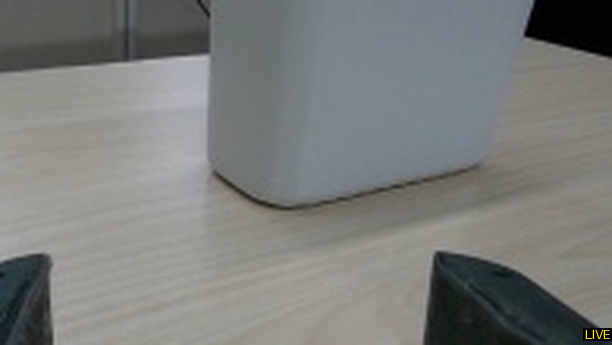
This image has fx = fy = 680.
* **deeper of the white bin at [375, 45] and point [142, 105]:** point [142, 105]
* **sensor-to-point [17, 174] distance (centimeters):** 30.5
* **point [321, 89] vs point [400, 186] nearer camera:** point [321, 89]
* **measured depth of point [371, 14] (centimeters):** 28.3
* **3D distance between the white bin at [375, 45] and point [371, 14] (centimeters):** 1.3
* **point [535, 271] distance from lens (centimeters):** 28.4
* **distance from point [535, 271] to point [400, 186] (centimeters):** 7.9
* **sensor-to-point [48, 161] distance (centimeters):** 32.2
